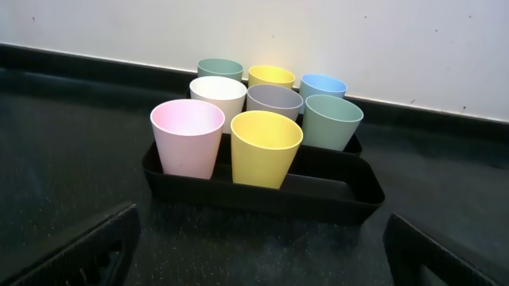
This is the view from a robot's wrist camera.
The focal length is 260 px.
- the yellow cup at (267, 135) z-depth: 30.1 centimetres
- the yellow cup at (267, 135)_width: 6.4 centimetres
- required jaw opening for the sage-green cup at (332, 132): 6.6 centimetres
